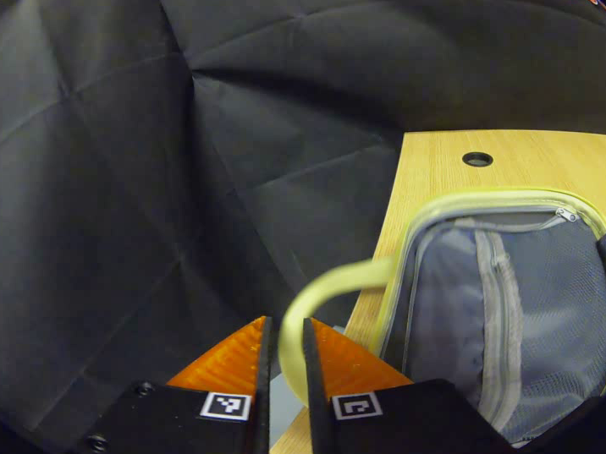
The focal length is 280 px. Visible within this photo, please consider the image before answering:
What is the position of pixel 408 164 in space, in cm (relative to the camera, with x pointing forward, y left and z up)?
(45.7, -19.4, 12.6)

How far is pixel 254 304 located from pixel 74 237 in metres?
0.50

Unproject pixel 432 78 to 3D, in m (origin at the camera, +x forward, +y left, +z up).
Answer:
(0.392, -0.250, 0.308)

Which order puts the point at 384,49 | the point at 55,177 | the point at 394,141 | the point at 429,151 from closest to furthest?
the point at 55,177 → the point at 384,49 → the point at 429,151 → the point at 394,141

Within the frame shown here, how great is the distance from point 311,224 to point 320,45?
1.512ft

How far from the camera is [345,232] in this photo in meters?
0.67

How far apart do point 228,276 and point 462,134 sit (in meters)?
0.66

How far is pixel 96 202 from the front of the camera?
354 millimetres

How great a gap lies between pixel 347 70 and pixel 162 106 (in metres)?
0.38

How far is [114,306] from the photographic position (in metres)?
0.39

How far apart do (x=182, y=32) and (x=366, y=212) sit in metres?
0.65

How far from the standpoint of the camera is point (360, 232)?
26.21 inches

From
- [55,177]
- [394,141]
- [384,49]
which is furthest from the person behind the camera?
[394,141]

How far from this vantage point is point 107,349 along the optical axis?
0.36 m

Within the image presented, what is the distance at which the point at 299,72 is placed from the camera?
0.45 meters

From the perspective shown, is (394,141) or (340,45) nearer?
(340,45)

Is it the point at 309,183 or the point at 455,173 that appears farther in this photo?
the point at 309,183

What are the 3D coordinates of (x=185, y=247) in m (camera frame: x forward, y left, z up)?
(0.533, 0.246, -0.052)

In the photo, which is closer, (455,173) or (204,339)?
(455,173)

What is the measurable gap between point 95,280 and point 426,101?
721 millimetres

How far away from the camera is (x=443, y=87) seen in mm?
402

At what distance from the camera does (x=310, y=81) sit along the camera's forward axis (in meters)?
0.47

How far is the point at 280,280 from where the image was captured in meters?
0.75
